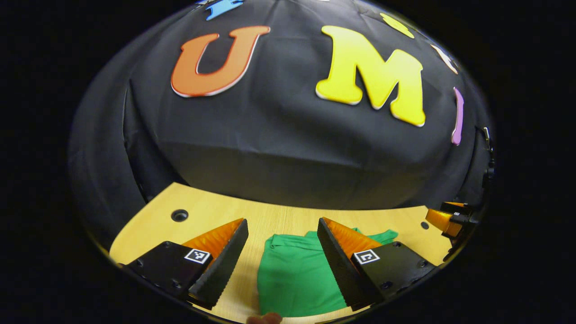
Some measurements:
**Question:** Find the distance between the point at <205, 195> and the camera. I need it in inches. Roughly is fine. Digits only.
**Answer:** 15

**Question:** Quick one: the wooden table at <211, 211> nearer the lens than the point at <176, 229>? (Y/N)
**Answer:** N

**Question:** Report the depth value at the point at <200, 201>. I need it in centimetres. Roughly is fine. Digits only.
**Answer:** 34

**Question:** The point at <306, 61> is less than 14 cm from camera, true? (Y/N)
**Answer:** N

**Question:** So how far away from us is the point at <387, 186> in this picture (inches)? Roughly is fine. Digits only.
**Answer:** 14

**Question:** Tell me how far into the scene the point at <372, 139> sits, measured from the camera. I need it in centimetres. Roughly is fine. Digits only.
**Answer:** 30

